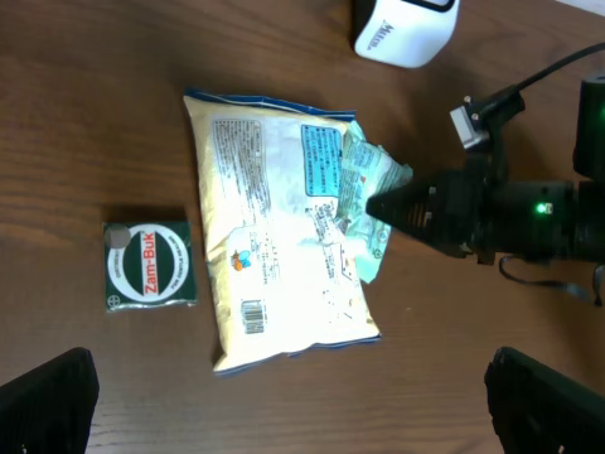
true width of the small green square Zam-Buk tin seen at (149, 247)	6 centimetres
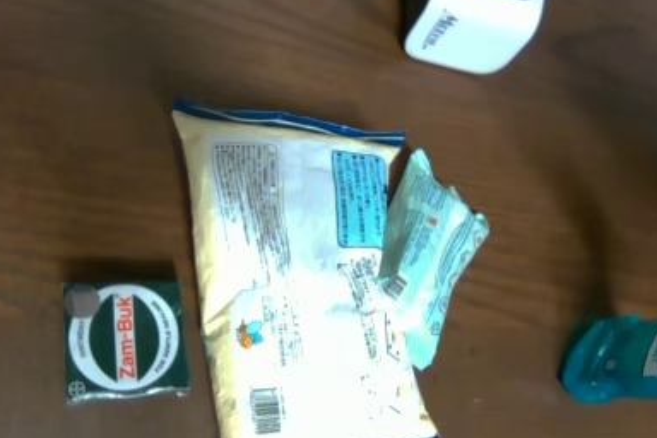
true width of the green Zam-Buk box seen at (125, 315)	6 centimetres
